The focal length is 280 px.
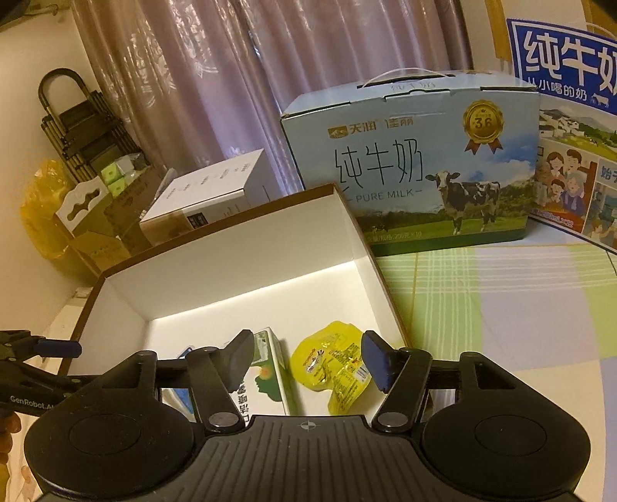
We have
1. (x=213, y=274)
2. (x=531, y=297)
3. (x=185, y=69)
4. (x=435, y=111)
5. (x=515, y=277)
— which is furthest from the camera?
(x=185, y=69)

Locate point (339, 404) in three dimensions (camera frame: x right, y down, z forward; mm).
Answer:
(27, 117, 227)

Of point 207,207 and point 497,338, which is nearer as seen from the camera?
point 497,338

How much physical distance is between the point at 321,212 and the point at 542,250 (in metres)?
0.297

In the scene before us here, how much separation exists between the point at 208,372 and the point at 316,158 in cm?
25.6

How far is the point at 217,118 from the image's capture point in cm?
126.7

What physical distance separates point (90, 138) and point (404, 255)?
180.6 cm

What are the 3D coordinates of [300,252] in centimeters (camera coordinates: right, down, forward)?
(-0.9, -1.9, 35.7)

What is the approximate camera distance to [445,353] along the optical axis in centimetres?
25.1

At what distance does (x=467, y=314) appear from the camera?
27.2 cm

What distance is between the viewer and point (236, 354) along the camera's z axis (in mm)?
110

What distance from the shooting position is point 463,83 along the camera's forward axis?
21.2 centimetres

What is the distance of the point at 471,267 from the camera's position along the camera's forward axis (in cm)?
31.2

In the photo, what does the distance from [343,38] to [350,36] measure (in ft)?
0.101

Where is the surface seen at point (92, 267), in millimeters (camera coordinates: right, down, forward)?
(-997, -4, 1066)

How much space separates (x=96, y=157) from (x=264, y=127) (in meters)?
1.034

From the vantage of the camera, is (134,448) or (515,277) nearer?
(134,448)

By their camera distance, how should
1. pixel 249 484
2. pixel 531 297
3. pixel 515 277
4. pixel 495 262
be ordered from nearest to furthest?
pixel 249 484 → pixel 531 297 → pixel 515 277 → pixel 495 262

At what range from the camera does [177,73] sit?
109.7 cm

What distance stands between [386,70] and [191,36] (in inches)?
35.86

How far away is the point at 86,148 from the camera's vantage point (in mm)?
1193

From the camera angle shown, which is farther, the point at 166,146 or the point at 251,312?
the point at 166,146

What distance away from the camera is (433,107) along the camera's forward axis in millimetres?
224
